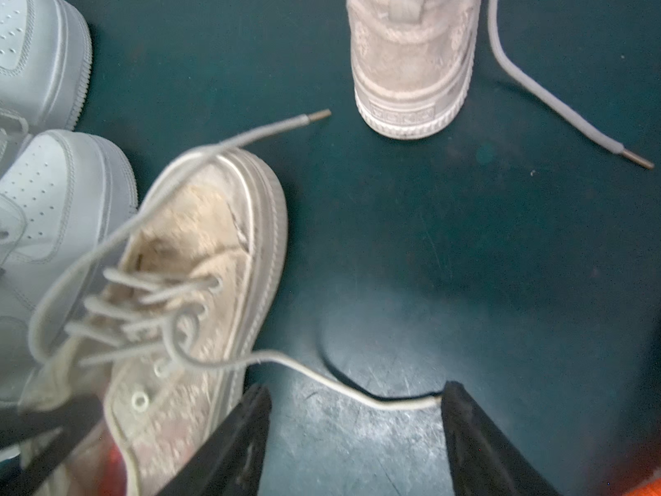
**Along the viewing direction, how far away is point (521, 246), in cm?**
It's about 17.8 cm away.

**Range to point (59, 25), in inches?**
I'd say 10.8 in.

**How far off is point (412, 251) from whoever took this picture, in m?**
Point (412, 251) sits about 0.198 m away.

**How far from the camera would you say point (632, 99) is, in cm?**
16.6 cm.

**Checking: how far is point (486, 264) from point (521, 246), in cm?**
~2.4 cm

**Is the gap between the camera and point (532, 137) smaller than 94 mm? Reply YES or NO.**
NO.

